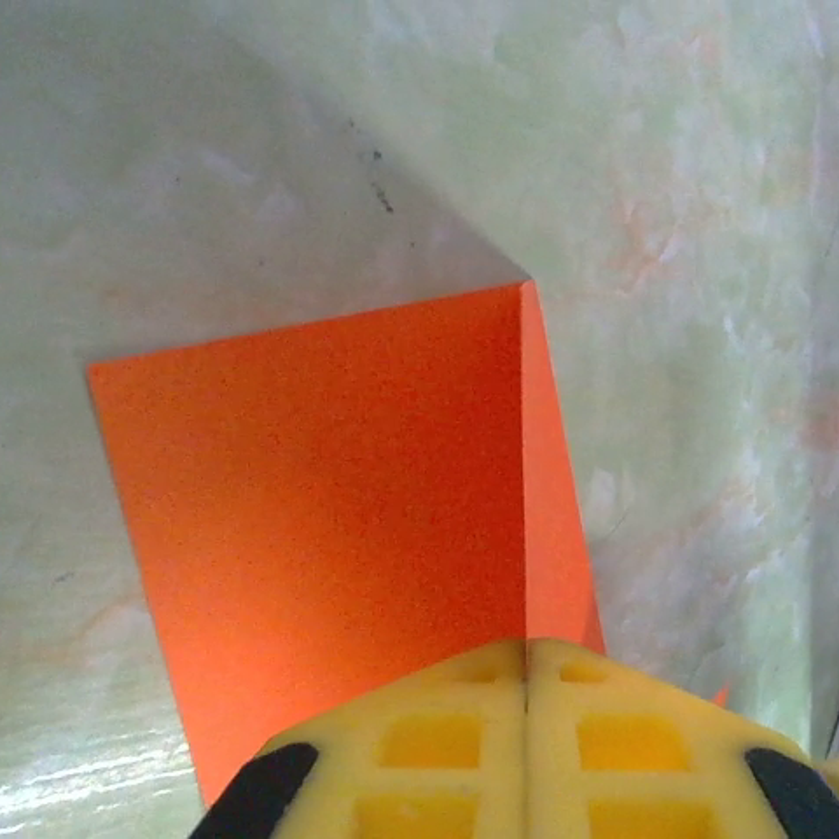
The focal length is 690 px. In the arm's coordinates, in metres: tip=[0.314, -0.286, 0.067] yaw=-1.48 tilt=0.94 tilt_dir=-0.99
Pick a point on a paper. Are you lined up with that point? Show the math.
Paper: pixel (346, 490)
Where the gripper would land, going straight down: (317, 554)
Error right in the picture ≈ 0.007 m
Error up in the picture ≈ 0.011 m
Picture right, in the arm's axes = (cos(yaw), sin(yaw)) = (cos(-1.48), sin(-1.48)) = (0.091, -0.996)
Picture up, in the arm's axes = (-sin(yaw), cos(yaw)) = (0.996, 0.091)
Move = error right · picture right + error up · picture up = 0.007 · (0.091, -0.996) + 0.011 · (0.996, 0.091) = (0.012, -0.006) m
New position = tip + move = (0.314, -0.286) + (0.012, -0.006) = (0.326, -0.292) m
Distance to move = √(0.012² + (-0.006)²) = 0.013 m
Lined up (within 0.02 m)? 0.013 < 0.02, so yes
